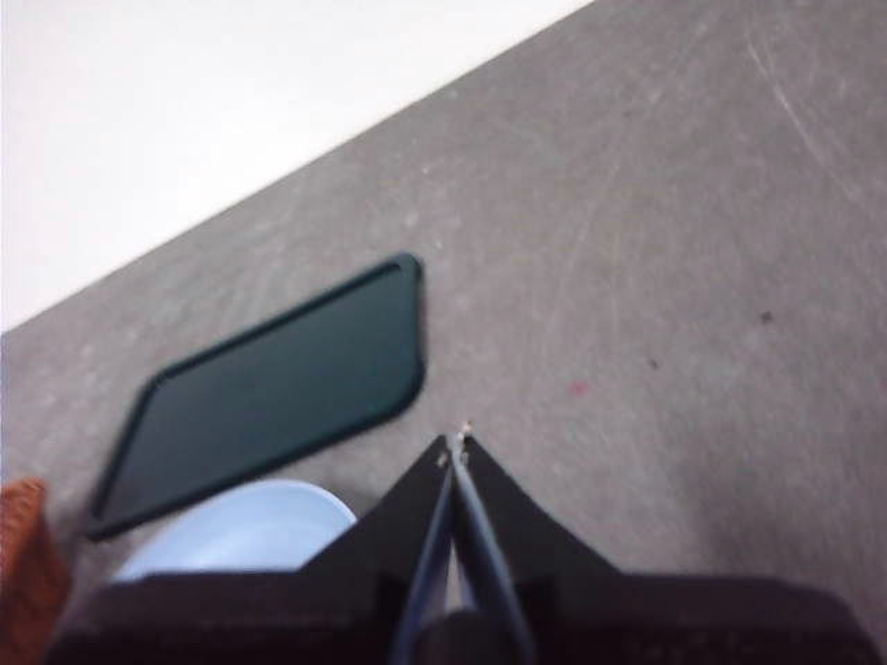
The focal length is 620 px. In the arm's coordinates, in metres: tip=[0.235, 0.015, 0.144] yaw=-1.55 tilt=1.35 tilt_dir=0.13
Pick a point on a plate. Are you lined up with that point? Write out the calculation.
Plate: pixel (243, 529)
Spot straight below the gripper: below the picture
Offset right in the picture ≈ -0.187 m
Offset up in the picture ≈ 0.132 m
Picture right, in the arm's axes = (cos(yaw), sin(yaw)) = (cos(-1.55), sin(-1.55)) = (0.021, -1.000)
Picture up, in the arm's axes = (-sin(yaw), cos(yaw)) = (1.000, 0.021)
Move = offset right × picture right + offset up × picture up = -0.187 × (0.021, -1.000) + 0.132 × (1.000, 0.021) = (0.128, 0.190) m
Target = tip + move = (0.235, 0.015) + (0.128, 0.190) = (0.363, 0.205) m
Distance to move = √(0.128² + 0.190²) = 0.229 m
Lined up (within 0.02 m)? 0.229 ≥ 0.02, so no
